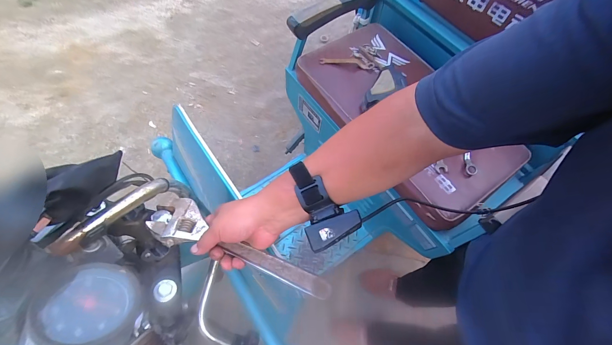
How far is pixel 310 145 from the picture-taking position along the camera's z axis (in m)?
1.01

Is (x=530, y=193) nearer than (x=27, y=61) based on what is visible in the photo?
Yes

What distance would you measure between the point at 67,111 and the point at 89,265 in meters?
1.55

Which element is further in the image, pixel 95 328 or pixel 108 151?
pixel 108 151

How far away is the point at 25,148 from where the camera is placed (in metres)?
1.32

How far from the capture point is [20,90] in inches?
55.98

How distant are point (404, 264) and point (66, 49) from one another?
87.63 inches

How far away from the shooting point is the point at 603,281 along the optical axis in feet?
0.59

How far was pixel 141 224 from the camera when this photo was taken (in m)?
0.40

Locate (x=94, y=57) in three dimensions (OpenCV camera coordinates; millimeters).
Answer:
(-1274, -692, 1586)

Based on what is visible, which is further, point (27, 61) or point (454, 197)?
point (27, 61)

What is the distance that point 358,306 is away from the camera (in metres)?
1.01

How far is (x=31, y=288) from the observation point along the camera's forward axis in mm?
255

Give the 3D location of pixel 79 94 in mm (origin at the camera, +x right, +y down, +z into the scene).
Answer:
(-1304, -449, 1511)

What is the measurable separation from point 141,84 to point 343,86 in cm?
133.1

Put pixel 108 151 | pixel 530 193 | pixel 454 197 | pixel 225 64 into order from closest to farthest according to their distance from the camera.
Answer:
pixel 530 193
pixel 454 197
pixel 108 151
pixel 225 64

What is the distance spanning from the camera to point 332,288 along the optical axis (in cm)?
110.7

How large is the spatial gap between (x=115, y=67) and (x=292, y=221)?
1751 mm

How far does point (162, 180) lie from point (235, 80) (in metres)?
1.27

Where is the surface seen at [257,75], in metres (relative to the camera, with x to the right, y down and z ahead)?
(-0.287, -0.568, 1.543)

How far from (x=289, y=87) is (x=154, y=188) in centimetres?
61.7

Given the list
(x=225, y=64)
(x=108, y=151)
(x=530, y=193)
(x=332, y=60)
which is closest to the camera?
(x=530, y=193)

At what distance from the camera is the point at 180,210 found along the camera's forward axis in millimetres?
409
